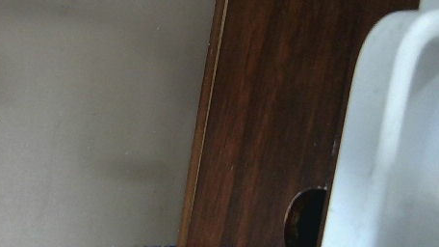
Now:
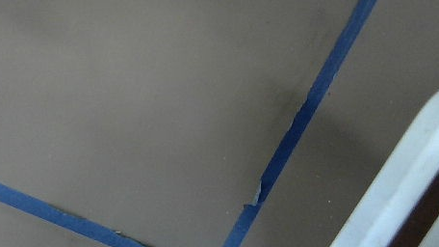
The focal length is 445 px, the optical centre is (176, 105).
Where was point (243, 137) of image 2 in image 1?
out of view
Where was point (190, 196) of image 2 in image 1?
out of view
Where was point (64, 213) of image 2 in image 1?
out of view
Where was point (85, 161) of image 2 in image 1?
out of view
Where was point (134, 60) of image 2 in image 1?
out of view
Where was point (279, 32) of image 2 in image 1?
out of view
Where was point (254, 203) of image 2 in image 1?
out of view
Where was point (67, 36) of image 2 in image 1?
out of view
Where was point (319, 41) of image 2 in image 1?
out of view
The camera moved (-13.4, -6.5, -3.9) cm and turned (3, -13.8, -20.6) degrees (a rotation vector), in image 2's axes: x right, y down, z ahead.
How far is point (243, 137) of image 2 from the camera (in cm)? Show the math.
Match in image 1: out of view, so can't triangulate
Depth by eye ≈ 26.7 cm
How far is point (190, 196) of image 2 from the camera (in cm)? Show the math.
Match in image 1: out of view, so can't triangulate
Depth by eye ≈ 27.0 cm
